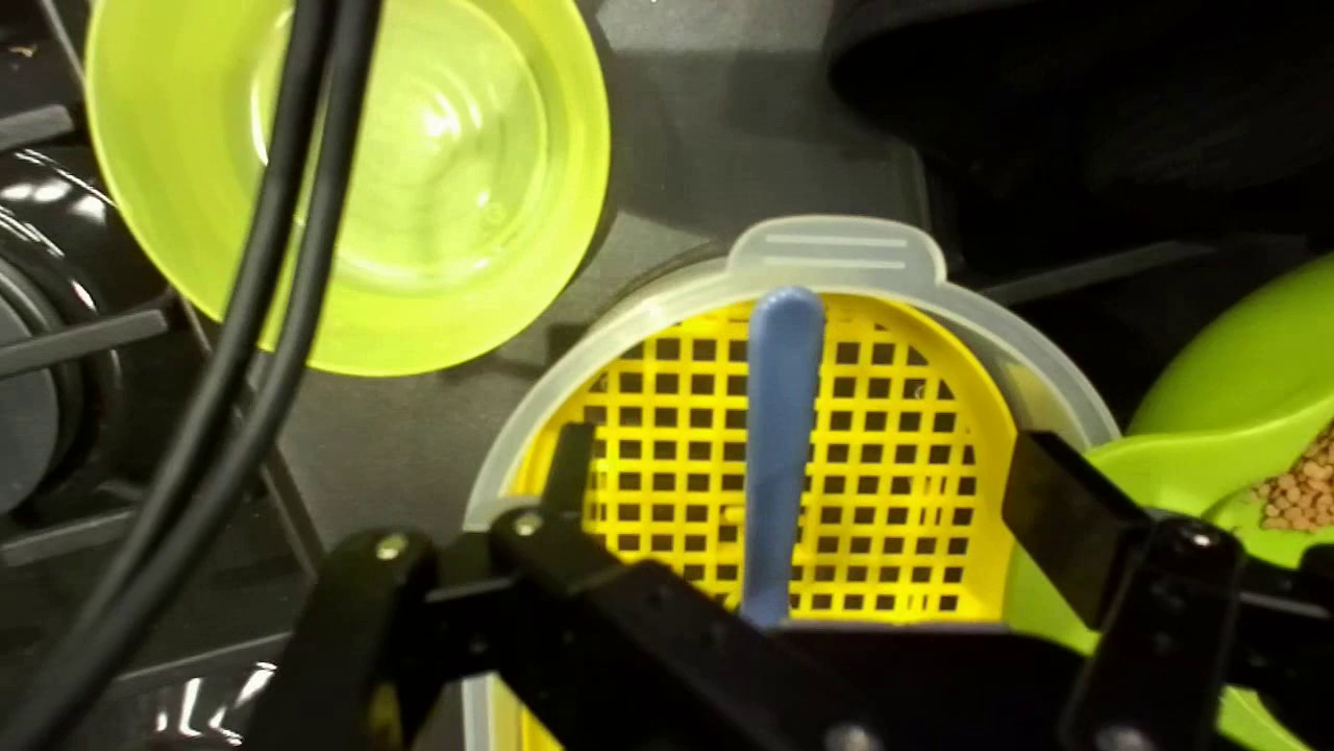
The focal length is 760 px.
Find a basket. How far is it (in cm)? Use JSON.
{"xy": [667, 449], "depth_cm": 24.5}
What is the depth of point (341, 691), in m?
0.081
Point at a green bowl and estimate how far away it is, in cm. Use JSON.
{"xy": [1218, 386], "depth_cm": 19.1}
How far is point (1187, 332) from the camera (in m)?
0.254
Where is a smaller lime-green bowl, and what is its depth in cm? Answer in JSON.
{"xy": [417, 156], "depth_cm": 22.8}
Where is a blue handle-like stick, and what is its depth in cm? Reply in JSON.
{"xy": [782, 437], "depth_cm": 19.2}
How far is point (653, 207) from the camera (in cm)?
23.9
